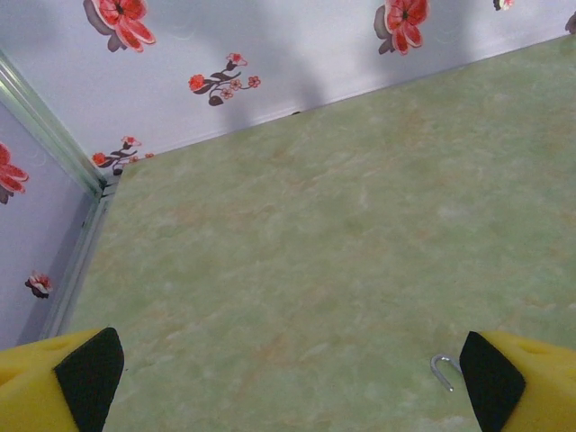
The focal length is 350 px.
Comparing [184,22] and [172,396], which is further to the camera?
[184,22]

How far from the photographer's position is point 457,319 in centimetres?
32.3

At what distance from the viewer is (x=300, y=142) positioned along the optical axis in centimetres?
57.4

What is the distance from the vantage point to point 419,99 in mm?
572

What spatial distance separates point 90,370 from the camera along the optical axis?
0.263 ft

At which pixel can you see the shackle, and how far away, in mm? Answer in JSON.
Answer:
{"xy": [435, 368], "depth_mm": 297}

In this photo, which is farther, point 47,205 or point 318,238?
point 47,205

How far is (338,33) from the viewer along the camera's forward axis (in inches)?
21.84

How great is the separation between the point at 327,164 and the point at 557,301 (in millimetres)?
316

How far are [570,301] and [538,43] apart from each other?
0.50 metres

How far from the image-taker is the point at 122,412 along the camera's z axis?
0.34m

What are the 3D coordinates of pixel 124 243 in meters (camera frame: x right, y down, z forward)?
(-0.239, 0.041, 0.515)

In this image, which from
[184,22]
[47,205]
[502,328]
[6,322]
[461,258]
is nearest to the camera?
[502,328]

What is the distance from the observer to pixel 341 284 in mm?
378

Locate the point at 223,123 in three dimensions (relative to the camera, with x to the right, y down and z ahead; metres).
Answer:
(-0.116, -0.166, 0.639)

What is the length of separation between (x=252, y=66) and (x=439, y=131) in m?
0.31

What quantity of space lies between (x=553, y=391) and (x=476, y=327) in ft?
0.94

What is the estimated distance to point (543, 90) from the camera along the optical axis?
510 mm
